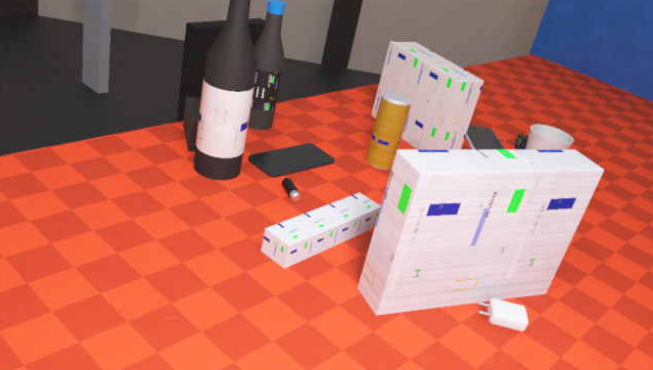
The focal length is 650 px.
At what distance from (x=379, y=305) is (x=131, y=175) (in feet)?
1.426

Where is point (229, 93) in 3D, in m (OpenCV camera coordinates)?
(-0.142, -0.134, 0.948)

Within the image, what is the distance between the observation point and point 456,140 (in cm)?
125.7

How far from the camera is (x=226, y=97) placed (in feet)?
3.120

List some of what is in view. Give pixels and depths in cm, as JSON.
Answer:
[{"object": "phone", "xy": [290, 159], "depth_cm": 111.2}, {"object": "plug", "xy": [290, 189], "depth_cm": 100.5}, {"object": "box", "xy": [430, 95], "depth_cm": 123.5}]

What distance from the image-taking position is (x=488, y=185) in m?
0.761

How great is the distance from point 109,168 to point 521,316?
2.067 feet

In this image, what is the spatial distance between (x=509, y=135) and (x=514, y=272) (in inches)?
25.79

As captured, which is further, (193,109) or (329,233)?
(193,109)

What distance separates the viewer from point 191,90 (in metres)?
2.584

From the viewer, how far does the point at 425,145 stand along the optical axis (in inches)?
49.63

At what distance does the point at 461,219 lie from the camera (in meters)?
0.773

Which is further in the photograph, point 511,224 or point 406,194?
point 511,224

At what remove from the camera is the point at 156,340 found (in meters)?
0.690

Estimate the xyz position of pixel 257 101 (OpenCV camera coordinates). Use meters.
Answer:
(-0.127, -0.152, 1.185)

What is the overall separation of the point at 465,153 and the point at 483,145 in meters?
0.596

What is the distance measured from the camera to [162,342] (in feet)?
2.260

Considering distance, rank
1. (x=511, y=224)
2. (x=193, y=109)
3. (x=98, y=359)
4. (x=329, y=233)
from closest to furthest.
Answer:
(x=98, y=359) < (x=511, y=224) < (x=329, y=233) < (x=193, y=109)
